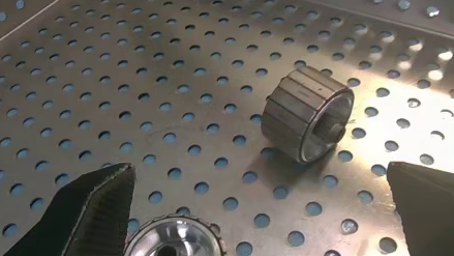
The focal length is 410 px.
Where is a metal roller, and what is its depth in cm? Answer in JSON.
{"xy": [308, 107], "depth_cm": 16.5}
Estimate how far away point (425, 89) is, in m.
0.207
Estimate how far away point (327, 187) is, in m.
0.180
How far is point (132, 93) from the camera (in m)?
0.233
